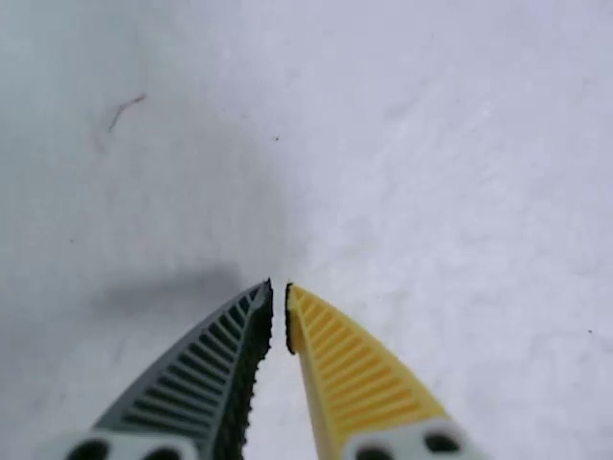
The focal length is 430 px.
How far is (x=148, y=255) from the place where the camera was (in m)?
0.136

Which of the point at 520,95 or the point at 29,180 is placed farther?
the point at 520,95

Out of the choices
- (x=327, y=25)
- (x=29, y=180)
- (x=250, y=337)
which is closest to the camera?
(x=250, y=337)

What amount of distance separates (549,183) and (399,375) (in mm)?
119

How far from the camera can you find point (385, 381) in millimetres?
90

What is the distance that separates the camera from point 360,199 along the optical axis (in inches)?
6.04

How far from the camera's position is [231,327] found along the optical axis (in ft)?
0.352

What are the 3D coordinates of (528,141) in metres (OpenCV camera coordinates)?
(0.087, -0.035, 0.170)

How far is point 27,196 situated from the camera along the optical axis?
13.0 cm

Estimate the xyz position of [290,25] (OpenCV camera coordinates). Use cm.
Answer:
(-0.6, -7.4, 15.6)

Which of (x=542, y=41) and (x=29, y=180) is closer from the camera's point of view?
(x=29, y=180)

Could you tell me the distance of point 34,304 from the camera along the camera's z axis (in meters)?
0.127

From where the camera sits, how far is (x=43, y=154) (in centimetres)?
13.2

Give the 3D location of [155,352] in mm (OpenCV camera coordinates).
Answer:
(-46, 37, 133)

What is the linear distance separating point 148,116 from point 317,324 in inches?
3.42

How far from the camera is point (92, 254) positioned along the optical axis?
132mm

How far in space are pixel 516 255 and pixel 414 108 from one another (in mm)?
67

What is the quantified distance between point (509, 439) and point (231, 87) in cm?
15.7

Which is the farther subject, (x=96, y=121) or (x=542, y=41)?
(x=542, y=41)

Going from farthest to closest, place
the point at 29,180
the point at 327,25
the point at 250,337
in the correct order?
the point at 327,25 > the point at 29,180 > the point at 250,337

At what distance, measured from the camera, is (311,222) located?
149mm

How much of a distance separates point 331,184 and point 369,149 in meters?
0.020

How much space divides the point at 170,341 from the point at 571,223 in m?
0.154
